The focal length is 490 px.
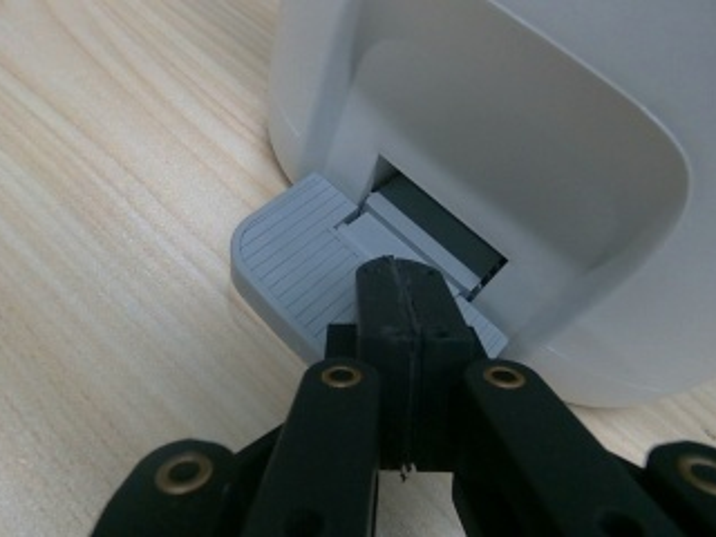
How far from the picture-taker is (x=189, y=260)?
0.408 feet

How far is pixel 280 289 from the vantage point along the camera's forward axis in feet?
0.38

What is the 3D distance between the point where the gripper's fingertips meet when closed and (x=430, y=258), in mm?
21

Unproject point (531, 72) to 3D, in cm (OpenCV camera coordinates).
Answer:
(2.8, -3.2, 8.0)

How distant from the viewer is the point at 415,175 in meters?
0.11

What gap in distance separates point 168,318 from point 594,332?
95mm

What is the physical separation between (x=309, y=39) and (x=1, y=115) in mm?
92

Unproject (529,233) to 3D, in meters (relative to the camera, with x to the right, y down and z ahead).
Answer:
(0.035, -0.007, 0.100)

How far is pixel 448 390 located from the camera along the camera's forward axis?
7.5 cm

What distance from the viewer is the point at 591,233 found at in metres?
0.09

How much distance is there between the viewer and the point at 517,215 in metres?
0.10

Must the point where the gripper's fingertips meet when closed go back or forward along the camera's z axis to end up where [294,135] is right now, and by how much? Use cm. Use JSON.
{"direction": "forward", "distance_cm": 2.1}

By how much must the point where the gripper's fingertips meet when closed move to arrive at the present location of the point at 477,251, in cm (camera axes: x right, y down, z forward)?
(2.3, -1.1, 1.2)

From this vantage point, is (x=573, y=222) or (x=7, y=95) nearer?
(x=573, y=222)

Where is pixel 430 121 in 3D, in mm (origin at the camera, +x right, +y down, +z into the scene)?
(15, -31, 101)

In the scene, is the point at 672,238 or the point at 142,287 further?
the point at 142,287

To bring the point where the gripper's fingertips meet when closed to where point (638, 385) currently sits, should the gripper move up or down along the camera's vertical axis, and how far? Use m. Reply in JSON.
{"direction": "down", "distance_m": 0.021}

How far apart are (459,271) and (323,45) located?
6.3cm

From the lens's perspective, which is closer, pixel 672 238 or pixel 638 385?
pixel 672 238

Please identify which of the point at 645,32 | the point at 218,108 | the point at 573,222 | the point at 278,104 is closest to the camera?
the point at 645,32

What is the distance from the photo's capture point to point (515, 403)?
6.2 cm

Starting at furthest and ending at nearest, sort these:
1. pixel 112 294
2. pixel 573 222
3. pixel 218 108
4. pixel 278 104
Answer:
pixel 218 108, pixel 278 104, pixel 112 294, pixel 573 222

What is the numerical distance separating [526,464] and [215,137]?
5.33 inches

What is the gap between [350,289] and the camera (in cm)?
12.0

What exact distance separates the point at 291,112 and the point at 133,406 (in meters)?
0.08

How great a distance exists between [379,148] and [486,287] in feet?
0.14

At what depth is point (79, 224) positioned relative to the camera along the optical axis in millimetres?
121
